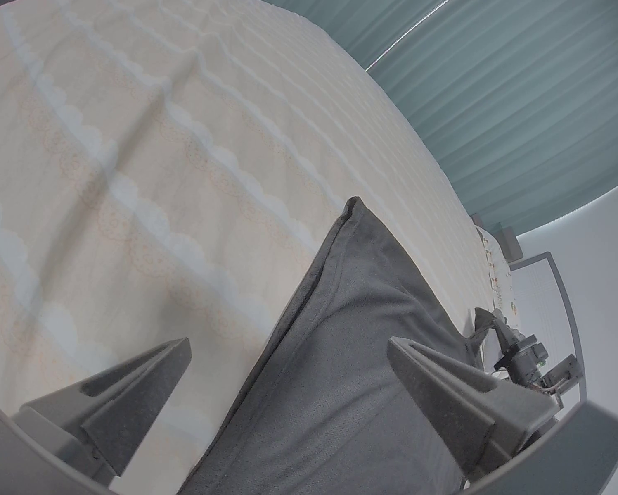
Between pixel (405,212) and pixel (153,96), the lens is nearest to pixel (153,96).
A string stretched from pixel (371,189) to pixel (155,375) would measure 32.0 cm.
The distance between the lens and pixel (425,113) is 116.7 cm.
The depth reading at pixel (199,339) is 10.6 cm.
